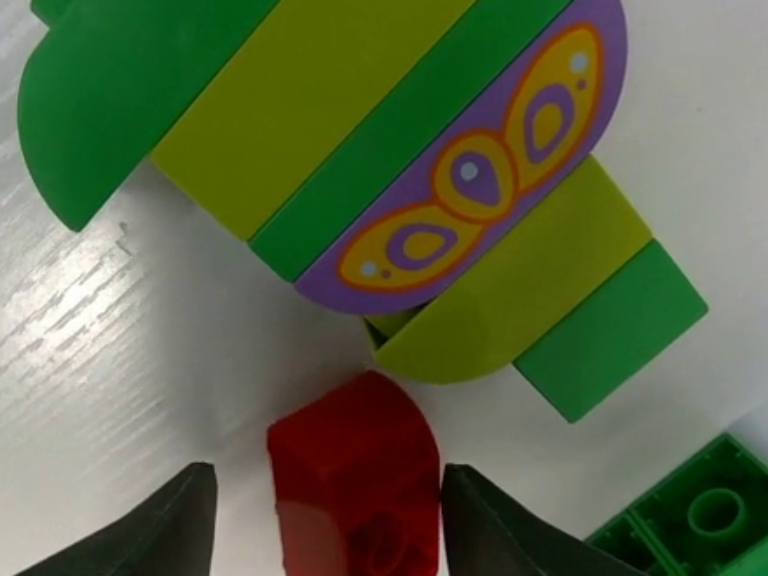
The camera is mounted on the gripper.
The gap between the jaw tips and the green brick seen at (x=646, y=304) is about 73 millimeters.
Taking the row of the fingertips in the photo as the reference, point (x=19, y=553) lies below it.
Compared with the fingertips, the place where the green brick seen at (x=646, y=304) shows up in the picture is higher.
